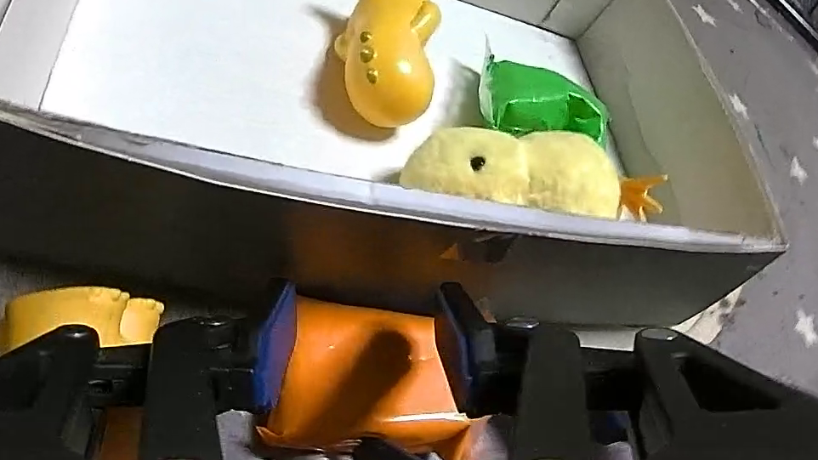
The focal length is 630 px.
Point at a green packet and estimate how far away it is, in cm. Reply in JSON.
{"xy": [542, 105], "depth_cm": 25.9}
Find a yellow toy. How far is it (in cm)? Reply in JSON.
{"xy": [383, 63], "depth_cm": 23.1}
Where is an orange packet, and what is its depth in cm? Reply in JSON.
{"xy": [362, 381], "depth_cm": 16.8}
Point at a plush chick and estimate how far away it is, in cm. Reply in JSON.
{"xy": [516, 173], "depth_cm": 19.9}
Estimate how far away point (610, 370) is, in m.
0.093
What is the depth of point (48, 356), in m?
0.084
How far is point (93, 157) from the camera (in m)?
0.127
